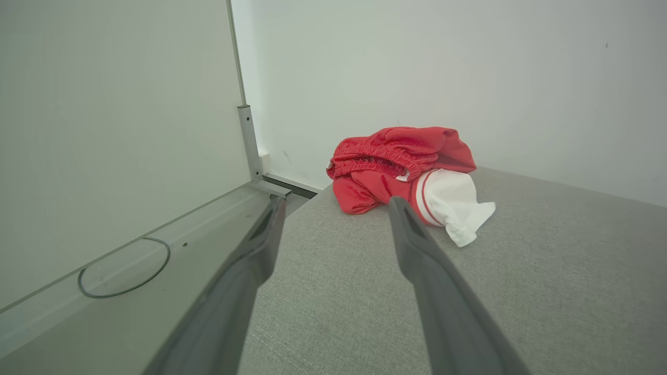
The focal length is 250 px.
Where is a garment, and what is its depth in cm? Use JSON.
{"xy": [410, 163], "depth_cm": 35.2}
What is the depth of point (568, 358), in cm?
19.8
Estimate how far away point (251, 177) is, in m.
1.016
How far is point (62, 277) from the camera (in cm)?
60.3
